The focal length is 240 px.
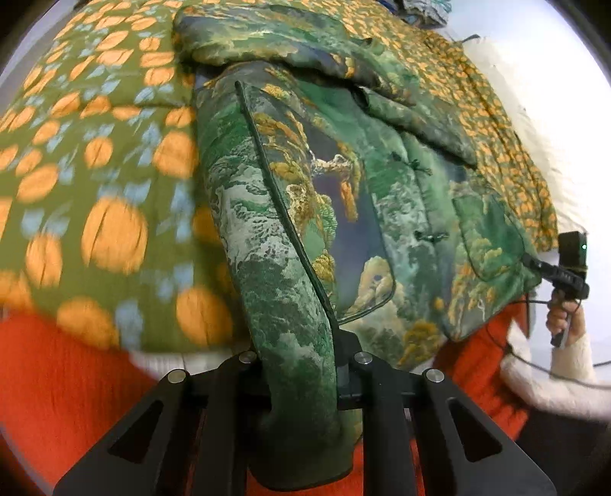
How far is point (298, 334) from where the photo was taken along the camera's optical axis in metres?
0.078

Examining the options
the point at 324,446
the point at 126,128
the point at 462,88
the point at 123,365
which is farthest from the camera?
the point at 462,88

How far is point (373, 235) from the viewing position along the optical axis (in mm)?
170

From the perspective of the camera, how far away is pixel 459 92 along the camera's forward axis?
81.4 cm

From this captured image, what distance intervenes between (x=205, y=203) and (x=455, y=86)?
1.363 metres

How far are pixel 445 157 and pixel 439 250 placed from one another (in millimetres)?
189

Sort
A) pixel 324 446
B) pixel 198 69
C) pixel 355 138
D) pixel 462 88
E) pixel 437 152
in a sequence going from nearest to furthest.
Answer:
pixel 324 446 < pixel 198 69 < pixel 355 138 < pixel 437 152 < pixel 462 88

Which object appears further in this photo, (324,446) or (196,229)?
(196,229)

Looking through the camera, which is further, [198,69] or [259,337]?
[198,69]

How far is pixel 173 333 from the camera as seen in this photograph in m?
0.108

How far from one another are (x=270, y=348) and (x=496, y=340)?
1.457 ft

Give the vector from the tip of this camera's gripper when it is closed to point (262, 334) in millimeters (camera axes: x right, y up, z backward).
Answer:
(-15, 6, 50)

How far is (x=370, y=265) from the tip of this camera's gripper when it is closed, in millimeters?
61

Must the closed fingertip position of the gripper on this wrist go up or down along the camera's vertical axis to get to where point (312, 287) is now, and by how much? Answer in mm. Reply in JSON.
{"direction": "up", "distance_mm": 22}

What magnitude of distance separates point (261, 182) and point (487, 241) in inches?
13.67

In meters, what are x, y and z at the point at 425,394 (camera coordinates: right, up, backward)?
(0.043, -0.049, -0.064)

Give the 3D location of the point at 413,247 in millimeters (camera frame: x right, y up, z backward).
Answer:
(98, 5, -195)

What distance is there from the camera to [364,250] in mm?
160

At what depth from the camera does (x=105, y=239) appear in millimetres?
98

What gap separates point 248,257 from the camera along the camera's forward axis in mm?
87

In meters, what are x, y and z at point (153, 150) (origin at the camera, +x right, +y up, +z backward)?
(-0.099, 0.067, -0.121)

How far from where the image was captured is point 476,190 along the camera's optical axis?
0.324 meters

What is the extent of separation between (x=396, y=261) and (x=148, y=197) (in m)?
0.180

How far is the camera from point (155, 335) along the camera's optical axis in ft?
0.337

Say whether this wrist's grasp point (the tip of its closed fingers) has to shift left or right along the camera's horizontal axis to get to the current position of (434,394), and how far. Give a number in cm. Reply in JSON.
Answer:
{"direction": "right", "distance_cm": 4.4}

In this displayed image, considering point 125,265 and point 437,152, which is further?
point 437,152

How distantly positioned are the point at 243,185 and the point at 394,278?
12.8 centimetres
